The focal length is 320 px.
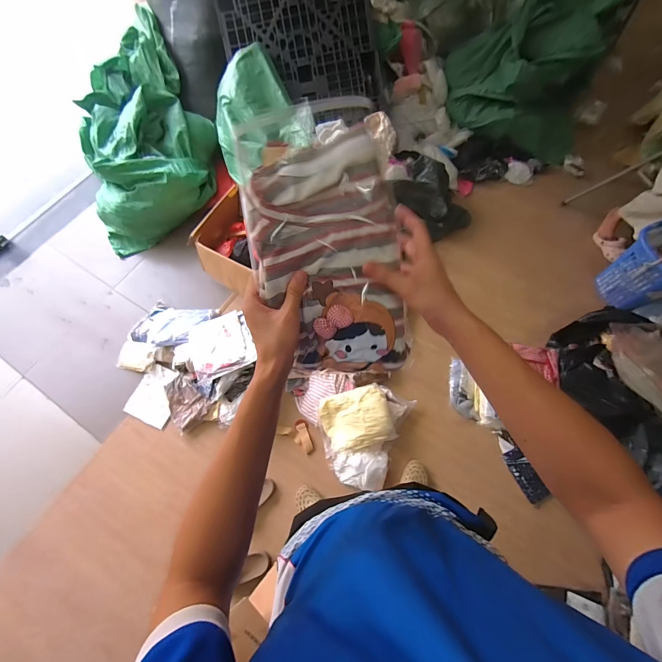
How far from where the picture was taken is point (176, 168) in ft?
5.458

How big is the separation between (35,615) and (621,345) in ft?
8.385

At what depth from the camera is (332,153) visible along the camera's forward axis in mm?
350

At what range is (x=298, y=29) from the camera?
1641mm

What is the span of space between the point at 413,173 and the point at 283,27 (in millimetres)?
988

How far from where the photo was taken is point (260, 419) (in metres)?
0.383

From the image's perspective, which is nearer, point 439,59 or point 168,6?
point 168,6

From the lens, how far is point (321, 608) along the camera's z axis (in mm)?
330

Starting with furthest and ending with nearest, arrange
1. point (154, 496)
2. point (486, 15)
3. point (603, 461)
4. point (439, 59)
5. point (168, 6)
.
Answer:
point (439, 59)
point (486, 15)
point (168, 6)
point (154, 496)
point (603, 461)

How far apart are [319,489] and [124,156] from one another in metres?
1.909

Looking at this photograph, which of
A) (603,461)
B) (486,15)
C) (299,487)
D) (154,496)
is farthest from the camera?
(486,15)

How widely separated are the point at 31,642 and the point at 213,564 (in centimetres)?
162.7

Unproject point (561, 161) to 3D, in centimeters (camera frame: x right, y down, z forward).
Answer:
(147.0, -108.1, 203.6)

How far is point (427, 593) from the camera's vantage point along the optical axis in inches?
11.21

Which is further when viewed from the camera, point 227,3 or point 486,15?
point 486,15

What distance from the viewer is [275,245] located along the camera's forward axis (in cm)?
37.0

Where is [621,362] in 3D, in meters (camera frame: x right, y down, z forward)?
(1.155, 0.123, 1.269)

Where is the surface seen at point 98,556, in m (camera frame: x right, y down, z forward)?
(-0.991, 0.959, 1.361)

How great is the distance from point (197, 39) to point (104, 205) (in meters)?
1.025

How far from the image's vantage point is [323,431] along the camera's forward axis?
1428 millimetres

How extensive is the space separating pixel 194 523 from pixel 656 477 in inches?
62.81

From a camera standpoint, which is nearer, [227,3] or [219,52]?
[227,3]

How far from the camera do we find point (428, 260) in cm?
38.1
